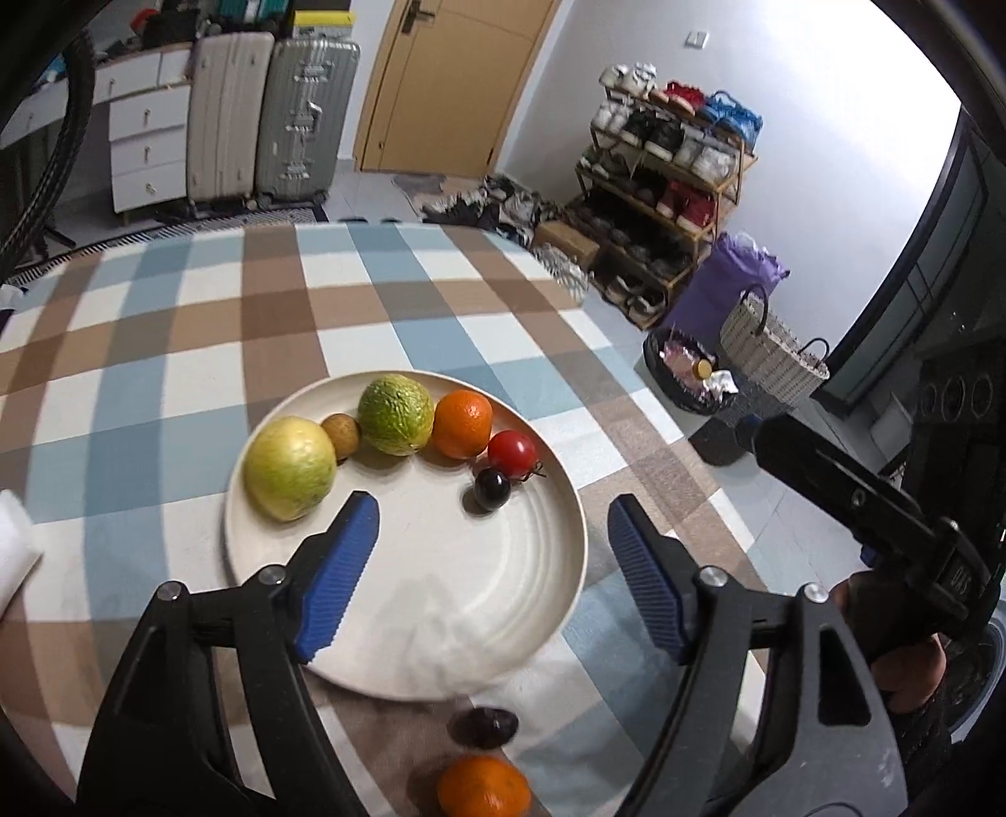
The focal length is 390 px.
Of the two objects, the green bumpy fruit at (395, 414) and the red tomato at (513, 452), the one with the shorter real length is the red tomato.
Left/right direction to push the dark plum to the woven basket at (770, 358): right.
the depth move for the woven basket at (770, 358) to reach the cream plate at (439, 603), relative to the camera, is closer
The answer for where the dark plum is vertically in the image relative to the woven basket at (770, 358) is down.
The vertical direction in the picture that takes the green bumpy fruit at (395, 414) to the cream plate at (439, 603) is down.
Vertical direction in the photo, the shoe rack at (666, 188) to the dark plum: down.
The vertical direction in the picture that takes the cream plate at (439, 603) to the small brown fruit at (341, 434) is up.
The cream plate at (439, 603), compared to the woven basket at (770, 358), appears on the left side in the image.
